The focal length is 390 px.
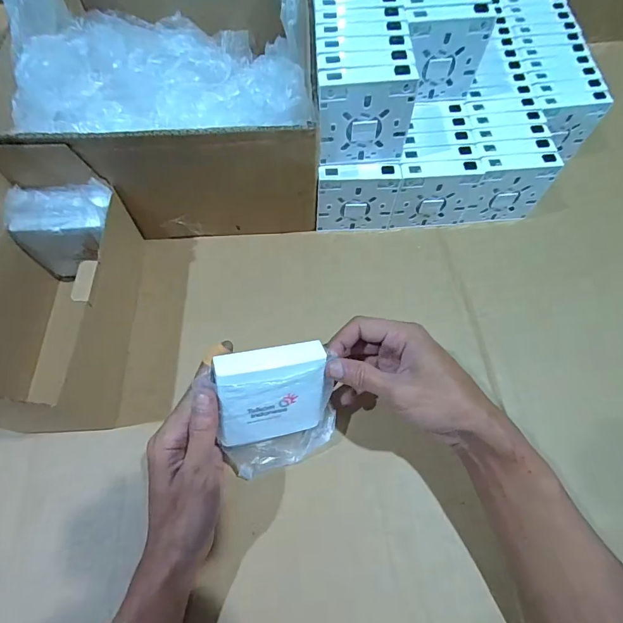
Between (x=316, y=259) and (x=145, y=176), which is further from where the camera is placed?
(x=316, y=259)

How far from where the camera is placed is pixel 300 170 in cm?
38.0

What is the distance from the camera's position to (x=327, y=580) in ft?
1.06

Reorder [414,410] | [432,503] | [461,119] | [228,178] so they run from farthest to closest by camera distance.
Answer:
[461,119], [228,178], [432,503], [414,410]

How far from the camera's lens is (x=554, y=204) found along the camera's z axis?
48.7 cm

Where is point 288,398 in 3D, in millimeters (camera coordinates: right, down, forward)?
(-19, 71, 316)

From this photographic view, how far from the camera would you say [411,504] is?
348 mm

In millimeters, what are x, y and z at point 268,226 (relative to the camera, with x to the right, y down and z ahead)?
(-51, -102, 465)

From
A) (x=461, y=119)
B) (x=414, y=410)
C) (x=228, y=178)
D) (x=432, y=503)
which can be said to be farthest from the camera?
(x=461, y=119)

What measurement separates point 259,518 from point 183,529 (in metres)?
0.09

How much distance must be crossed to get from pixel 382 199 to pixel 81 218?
0.996 feet

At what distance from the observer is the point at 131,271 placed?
451 mm

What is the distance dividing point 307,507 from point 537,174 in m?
0.41

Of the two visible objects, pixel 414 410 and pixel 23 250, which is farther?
pixel 23 250

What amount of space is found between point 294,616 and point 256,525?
72 mm

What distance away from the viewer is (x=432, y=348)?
11.80 inches

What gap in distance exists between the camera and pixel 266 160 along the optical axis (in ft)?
1.20

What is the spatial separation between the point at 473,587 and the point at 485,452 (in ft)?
0.44

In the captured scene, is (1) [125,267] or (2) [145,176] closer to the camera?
(2) [145,176]

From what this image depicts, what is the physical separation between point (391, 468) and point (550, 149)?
371mm

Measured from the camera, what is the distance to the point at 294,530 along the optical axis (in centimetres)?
34.0

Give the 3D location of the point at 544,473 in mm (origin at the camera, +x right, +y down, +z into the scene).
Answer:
(164, 115, 275)

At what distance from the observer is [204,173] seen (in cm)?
38.0
